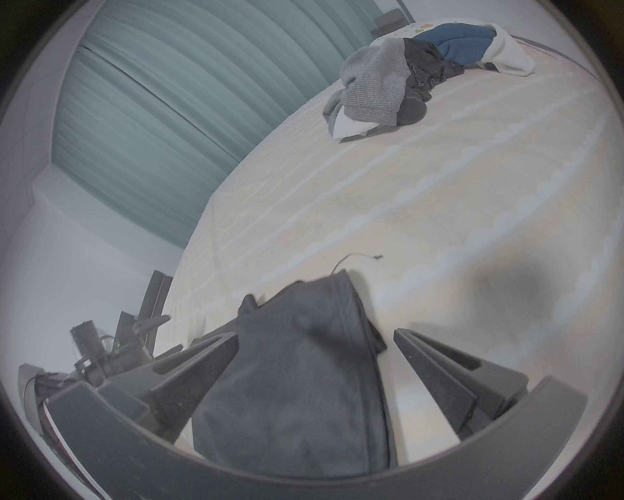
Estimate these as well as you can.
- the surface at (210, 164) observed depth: 131.4 centimeters
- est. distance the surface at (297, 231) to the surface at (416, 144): 19.4 centimeters
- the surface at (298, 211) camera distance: 25.6 centimeters
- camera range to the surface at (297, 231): 23.3 centimeters
